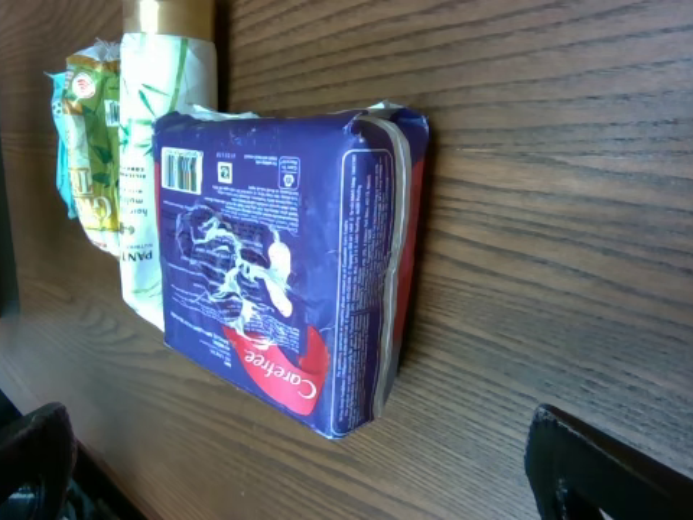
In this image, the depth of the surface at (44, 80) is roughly 41 centimetres.
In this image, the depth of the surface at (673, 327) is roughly 16 centimetres.
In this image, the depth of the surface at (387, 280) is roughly 18 centimetres.
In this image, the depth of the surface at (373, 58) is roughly 20 centimetres.
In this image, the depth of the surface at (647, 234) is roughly 16 centimetres.
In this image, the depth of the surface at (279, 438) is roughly 29 centimetres.
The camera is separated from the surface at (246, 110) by 26 centimetres.
